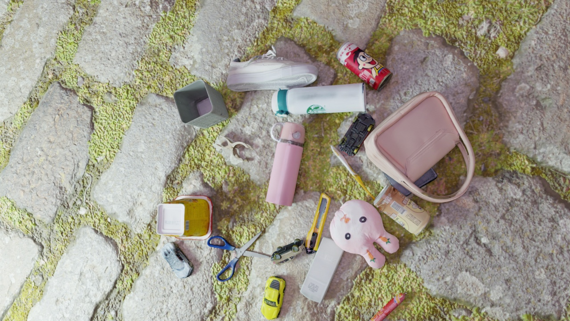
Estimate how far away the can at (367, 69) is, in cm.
96.3
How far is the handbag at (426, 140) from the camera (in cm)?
88.9
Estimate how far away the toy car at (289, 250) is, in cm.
98.0
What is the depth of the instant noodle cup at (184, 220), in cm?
102.1
